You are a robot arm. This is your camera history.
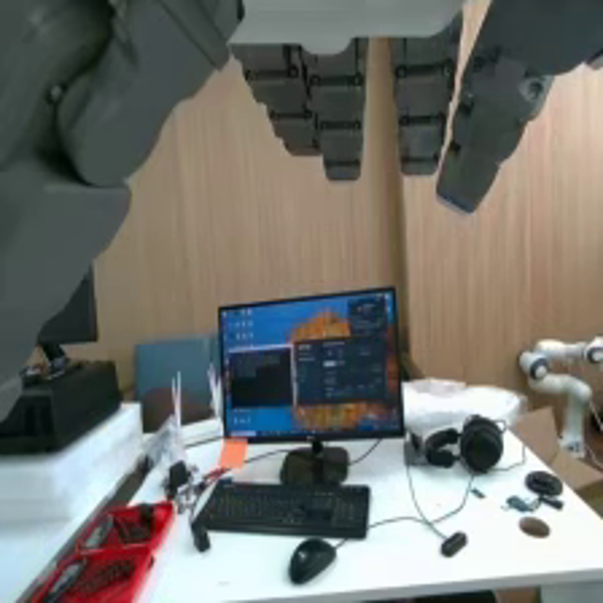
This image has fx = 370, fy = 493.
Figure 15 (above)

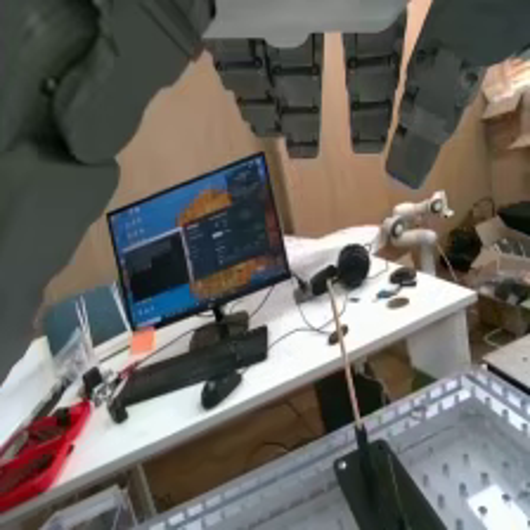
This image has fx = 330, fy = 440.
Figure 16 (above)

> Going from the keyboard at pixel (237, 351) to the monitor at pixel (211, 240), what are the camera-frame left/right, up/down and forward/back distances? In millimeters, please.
left: 100 millimeters / up: 242 millimeters / forward: 159 millimeters
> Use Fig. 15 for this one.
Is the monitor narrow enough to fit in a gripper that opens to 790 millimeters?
yes
